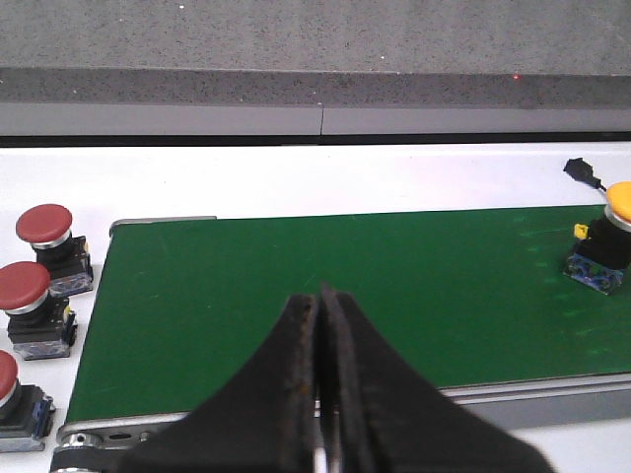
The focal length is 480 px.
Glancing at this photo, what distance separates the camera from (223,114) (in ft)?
1.745

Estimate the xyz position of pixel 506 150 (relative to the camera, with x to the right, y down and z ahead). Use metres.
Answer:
(0.226, -0.077, 0.579)

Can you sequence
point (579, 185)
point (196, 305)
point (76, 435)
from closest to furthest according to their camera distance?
point (76, 435) → point (196, 305) → point (579, 185)

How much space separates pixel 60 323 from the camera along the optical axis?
340 mm

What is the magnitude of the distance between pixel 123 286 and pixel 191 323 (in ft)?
0.189

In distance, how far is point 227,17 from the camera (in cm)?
57.4

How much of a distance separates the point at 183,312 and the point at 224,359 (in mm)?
44

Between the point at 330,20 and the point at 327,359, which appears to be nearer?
the point at 327,359

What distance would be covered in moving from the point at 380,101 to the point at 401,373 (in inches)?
18.96

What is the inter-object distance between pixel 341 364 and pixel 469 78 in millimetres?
496

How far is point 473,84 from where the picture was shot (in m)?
0.529

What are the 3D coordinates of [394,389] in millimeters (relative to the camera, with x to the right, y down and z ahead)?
(12, 26, 73)

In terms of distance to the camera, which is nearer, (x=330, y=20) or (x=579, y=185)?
(x=579, y=185)

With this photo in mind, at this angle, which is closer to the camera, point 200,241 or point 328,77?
point 200,241

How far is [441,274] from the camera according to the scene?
349 mm

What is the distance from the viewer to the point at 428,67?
0.515 meters

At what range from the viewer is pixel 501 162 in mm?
561

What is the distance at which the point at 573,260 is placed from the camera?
1.152 feet

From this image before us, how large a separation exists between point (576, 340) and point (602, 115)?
1.249ft

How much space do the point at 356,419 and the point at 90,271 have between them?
1.263 ft

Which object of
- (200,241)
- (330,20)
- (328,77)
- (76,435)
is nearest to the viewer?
(76,435)

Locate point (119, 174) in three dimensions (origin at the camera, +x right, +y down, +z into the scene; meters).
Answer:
(-0.205, -0.041, 0.507)

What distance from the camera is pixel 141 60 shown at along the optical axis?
0.487 m
